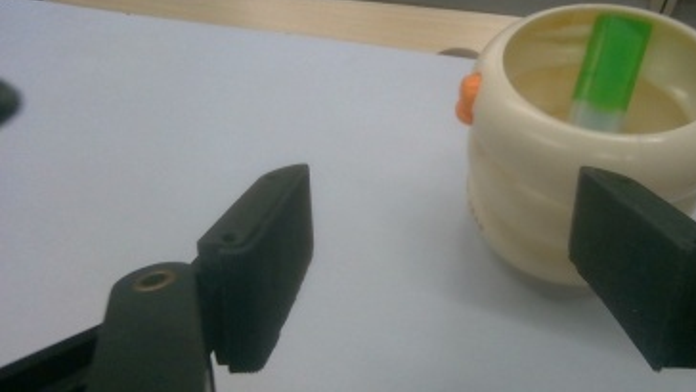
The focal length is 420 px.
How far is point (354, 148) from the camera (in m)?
0.274
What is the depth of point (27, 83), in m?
0.361
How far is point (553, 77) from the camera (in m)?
0.206
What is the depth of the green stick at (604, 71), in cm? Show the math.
Actual span ≈ 2.2 cm
Edge pixels: (583, 65), (636, 80)
Span in the image = √((636 - 583)² + (80 - 65)²) = 55 px
Depth = focal length · actual span / span in the image = 420 · 2.2 / 55 = 16.8 cm
